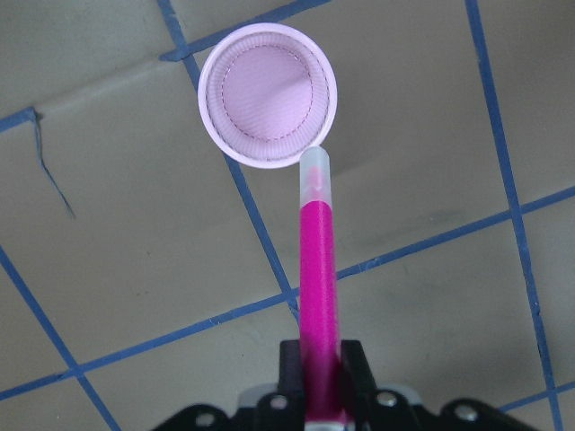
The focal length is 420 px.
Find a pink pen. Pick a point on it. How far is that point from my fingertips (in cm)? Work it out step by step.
Where the fingertips would meet: at (320, 365), depth ≈ 16.0 cm
Pink pen: at (318, 295), depth ≈ 16.7 cm
Forward = object depth − fingertip depth = 16.7 − 16.0 = 0.7 cm
Right of the fingertips ≈ 0.0 cm
Down from the fingertips ≈ -2.5 cm
Total distance = √(forward² + right² + down²) = √(0.7² + 0.0² + (-2.5)²) = 2.6 cm
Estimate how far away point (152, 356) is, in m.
0.441
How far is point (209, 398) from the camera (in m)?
0.462
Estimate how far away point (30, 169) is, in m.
0.374
